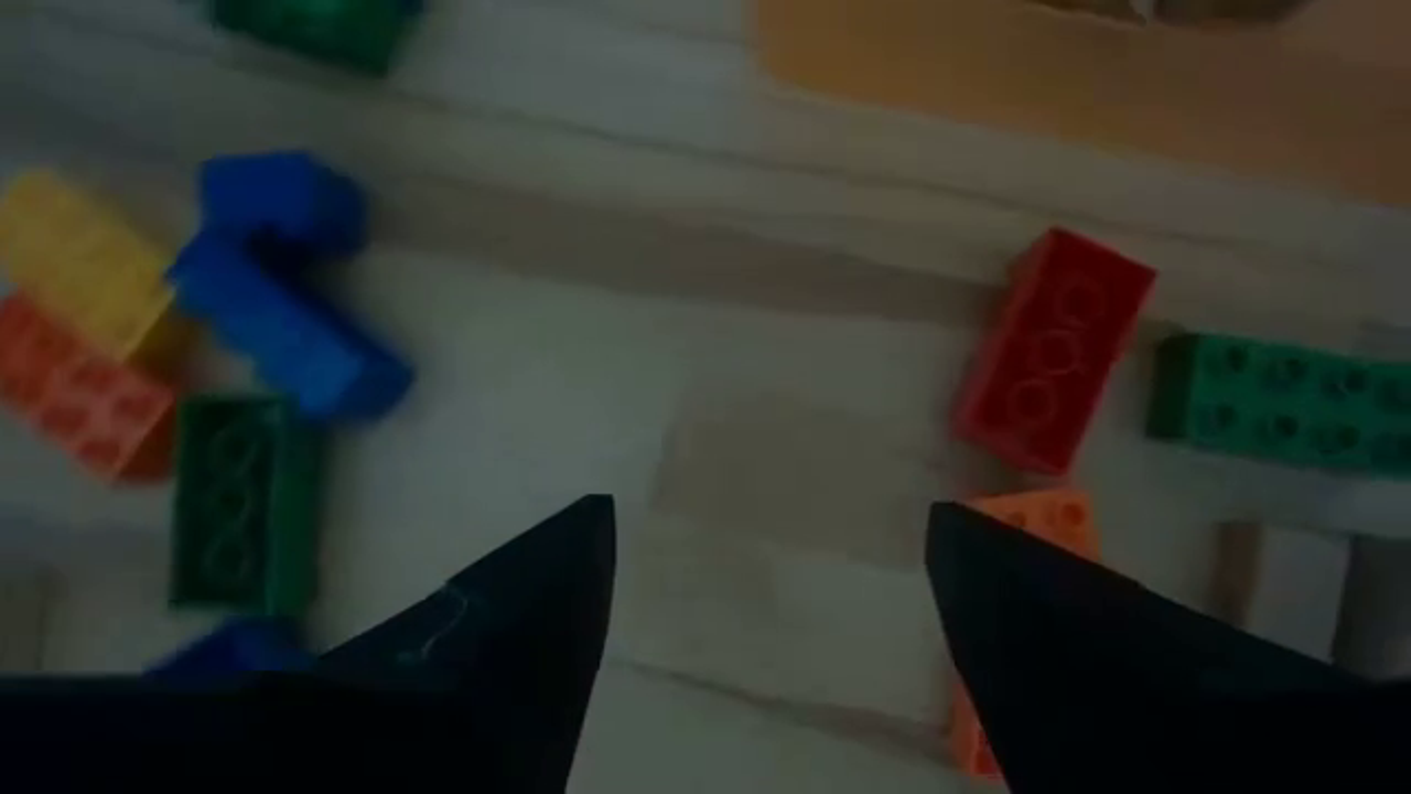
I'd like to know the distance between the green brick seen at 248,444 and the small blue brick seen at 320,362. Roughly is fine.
From the green brick seen at 248,444 to the small blue brick seen at 320,362 it is 4cm.

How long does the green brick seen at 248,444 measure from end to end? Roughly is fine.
At its longest, the green brick seen at 248,444 measures roughly 6cm.

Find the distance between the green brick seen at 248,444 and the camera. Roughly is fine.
Looking through the camera, the green brick seen at 248,444 is about 21cm away.

